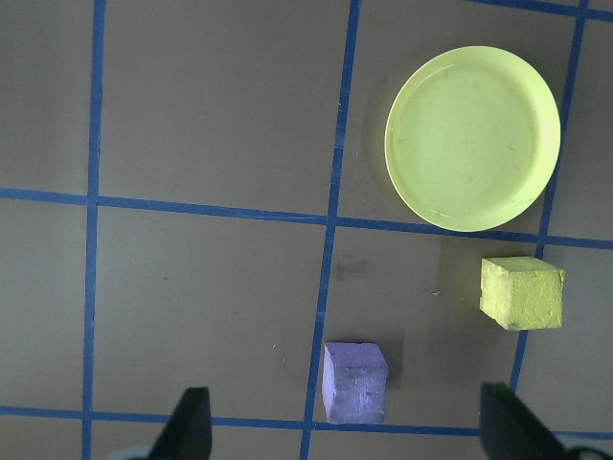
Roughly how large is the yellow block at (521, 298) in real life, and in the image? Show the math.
Actual size ≈ 8.1 cm
Edge pixels: (520, 331), (523, 257)
Size in pixels = sqrt((523 - 520)^2 + (331 - 257)^2) = 74 px
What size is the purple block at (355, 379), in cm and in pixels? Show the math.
Actual size ≈ 8.0 cm
Edge pixels: (355, 343), (355, 423)
Size in pixels = 423 - 343 = 80 px
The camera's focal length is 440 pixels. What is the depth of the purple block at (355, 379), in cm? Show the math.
Depth = focal length * actual size / size in pixels = 440 * 8.0 / 80 = 44.0 cm
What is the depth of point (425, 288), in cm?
49.1
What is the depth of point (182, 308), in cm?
47.2
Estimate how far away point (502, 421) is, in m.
0.128
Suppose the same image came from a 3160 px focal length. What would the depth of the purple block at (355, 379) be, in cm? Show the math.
Depth = focal length * actual size / size in pixels = 3160 * 8.0 / 80 = 316.0 cm
